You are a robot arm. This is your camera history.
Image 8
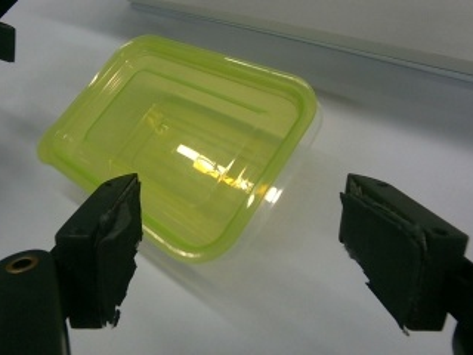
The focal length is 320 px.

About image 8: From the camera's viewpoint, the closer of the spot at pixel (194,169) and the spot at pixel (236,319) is the spot at pixel (236,319).
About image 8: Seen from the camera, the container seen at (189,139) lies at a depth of 23.0 cm.
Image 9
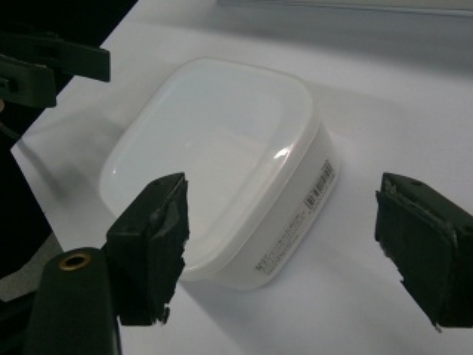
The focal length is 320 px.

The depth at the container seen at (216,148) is 16.6 cm.
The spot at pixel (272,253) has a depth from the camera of 16.9 cm.
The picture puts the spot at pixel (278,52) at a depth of 27.5 cm.
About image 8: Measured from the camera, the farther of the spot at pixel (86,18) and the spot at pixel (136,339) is the spot at pixel (86,18).
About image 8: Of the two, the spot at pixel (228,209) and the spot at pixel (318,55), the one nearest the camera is the spot at pixel (228,209).
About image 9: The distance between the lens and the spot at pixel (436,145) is 17.0 cm.
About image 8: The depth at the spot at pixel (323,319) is 16.5 cm.
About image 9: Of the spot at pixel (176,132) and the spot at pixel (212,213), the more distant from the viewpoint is the spot at pixel (176,132).
